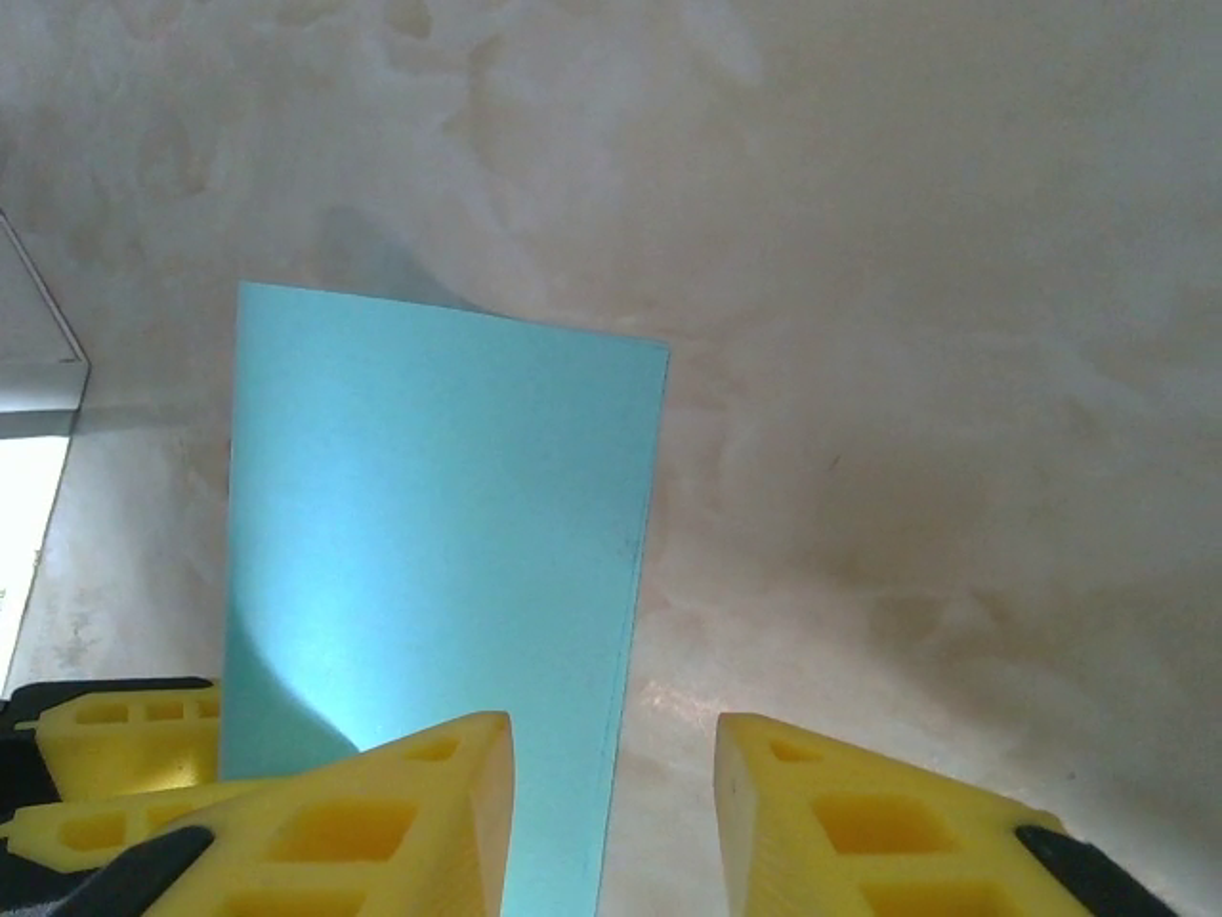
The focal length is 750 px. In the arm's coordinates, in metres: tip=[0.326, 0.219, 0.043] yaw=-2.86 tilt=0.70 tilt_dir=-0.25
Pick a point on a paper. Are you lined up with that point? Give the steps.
Paper: at (443, 476)
Where the gripper would land if it went straight down: (735, 668)
Offset right in the image ~ -0.057 m
Offset up in the image ~ 0.028 m
Image right, in the arm's axes = (cos(yaw), sin(yaw)) = (cos(-2.86), sin(-2.86)) = (-0.961, -0.278)
Image up, in the arm's axes = (-sin(yaw), cos(yaw)) = (0.278, -0.961)
Move = offset right * image right + offset up * image up = -0.057 * (-0.961, -0.278) + 0.028 * (0.278, -0.961) = (0.063, -0.011) m
Goal = tip + move = (0.326, 0.219) + (0.063, -0.011) = (0.389, 0.208) m
Distance to move = sqrt(0.063**2 + (-0.011)**2) = 0.064 m
Lined up (within 0.02 m)? 0.064 >= 0.02, so no
